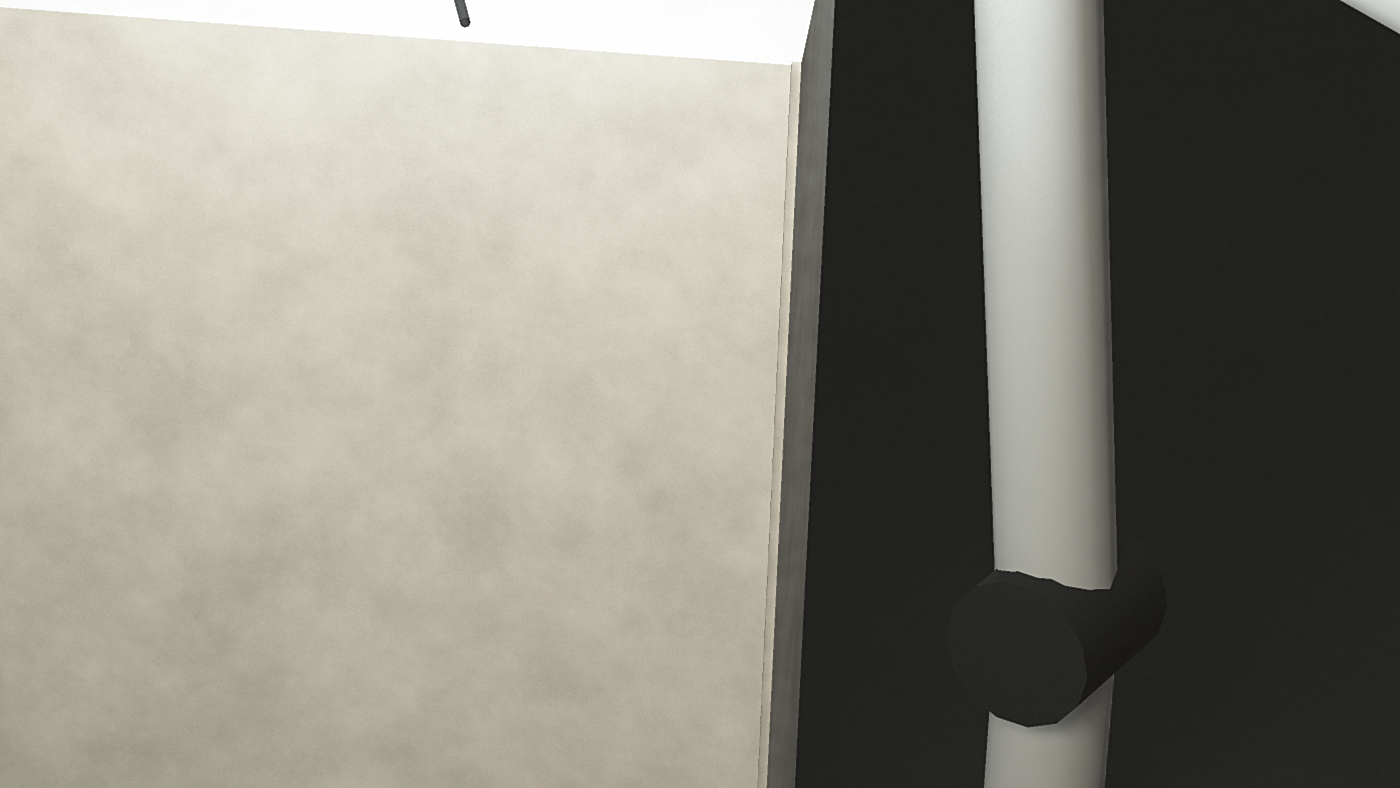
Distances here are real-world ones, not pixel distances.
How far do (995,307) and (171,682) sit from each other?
20.14 inches

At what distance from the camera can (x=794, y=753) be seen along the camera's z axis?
9.681ft

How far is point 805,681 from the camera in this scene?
319.4cm

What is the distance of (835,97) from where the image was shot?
13.211 ft

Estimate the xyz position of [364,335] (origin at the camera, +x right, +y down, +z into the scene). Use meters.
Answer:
(-0.177, -0.031, 2.577)

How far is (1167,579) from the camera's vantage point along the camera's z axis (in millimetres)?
3331

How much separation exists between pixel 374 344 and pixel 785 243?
22.7 cm

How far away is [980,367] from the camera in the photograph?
3.603 m

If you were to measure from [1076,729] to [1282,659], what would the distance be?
0.398 meters

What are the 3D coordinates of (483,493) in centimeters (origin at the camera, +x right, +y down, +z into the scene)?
(-11.6, 5.3, 261.3)

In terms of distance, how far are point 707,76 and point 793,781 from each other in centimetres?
62.2

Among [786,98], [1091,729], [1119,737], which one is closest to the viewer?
[786,98]

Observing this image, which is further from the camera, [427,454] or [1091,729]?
[1091,729]

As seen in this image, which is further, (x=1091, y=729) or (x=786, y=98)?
(x=1091, y=729)

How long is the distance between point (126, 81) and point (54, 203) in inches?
3.27

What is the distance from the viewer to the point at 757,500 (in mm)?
2598

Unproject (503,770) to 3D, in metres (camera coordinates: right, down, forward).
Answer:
(-0.108, 0.207, 2.692)

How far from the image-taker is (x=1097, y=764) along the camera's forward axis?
9.524 ft

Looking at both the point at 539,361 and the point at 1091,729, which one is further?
the point at 1091,729

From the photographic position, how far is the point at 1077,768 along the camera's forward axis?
2.892m

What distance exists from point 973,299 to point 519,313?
3.873 ft

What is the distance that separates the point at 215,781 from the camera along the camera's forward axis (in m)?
2.714

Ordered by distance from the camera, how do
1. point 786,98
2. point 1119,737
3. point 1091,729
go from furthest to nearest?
1. point 1119,737
2. point 1091,729
3. point 786,98
